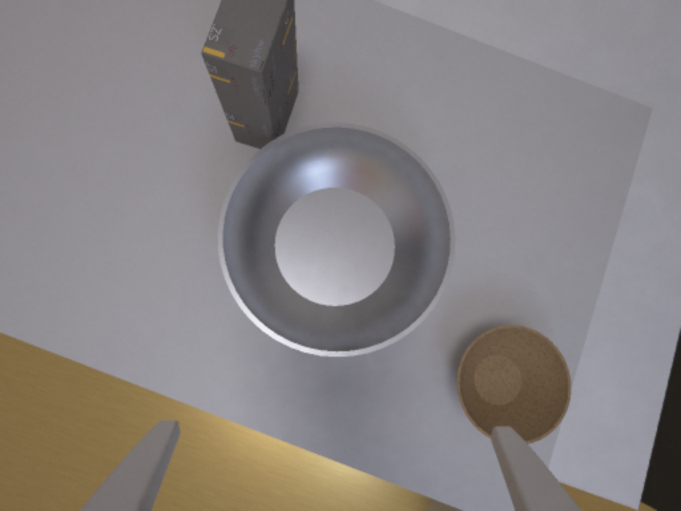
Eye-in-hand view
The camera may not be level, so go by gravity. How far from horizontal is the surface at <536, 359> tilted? 55 deg.
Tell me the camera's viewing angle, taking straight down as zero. 9 deg.
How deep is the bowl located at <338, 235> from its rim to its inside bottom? 0.042m.
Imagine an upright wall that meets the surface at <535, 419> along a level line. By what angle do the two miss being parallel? 32 deg.
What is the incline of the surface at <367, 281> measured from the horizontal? 0 deg.
